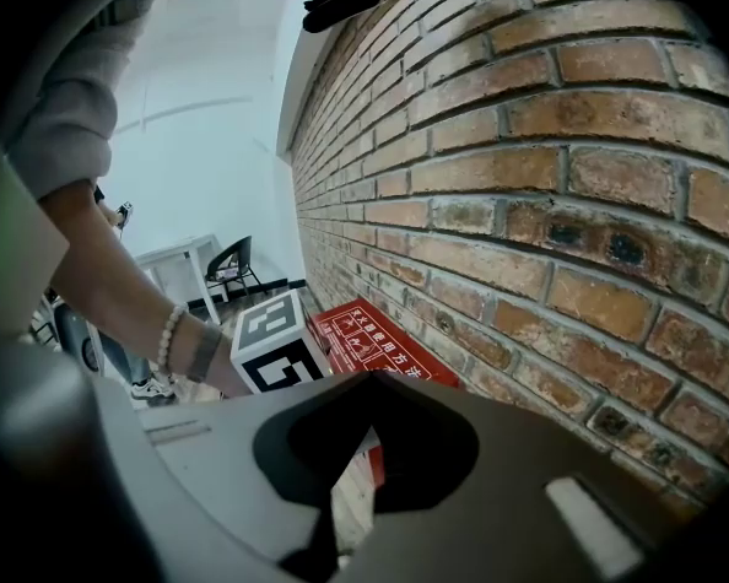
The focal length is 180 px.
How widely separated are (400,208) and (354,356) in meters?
0.309

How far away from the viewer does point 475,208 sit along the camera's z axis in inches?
8.07

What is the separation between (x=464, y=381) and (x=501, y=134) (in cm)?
38.0

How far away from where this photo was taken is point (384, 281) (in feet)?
1.556

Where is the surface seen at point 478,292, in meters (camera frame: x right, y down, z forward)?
(0.162, 0.003, 0.238)

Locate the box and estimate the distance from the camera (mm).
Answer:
(374, 336), 404 mm

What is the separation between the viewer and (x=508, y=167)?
149 mm

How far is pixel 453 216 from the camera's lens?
240 mm

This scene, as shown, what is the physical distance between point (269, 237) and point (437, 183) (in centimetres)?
195.2

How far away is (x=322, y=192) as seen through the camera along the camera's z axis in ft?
2.618

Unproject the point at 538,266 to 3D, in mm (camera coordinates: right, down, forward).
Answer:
(189, -25, 155)

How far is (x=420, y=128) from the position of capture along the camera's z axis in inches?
9.29

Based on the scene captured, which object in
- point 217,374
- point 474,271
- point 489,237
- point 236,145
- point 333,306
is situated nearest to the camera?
point 217,374

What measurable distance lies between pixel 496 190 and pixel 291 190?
1.982m

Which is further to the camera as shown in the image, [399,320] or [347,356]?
[399,320]

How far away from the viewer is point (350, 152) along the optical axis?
467 mm

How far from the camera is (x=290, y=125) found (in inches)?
38.60

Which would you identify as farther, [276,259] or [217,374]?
[276,259]
